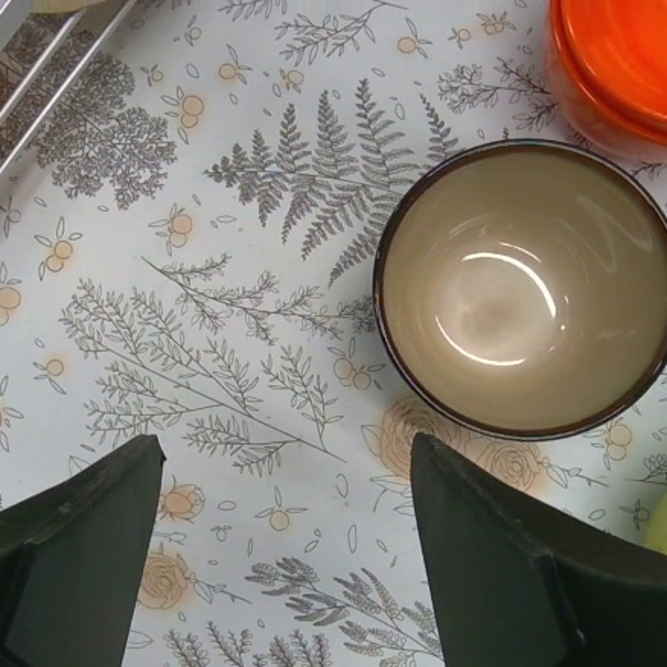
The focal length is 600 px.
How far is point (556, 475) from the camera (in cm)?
27.0
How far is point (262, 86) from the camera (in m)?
0.29
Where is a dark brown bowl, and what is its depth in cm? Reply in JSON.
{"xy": [530, 287], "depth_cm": 27.1}
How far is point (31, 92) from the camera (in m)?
0.30
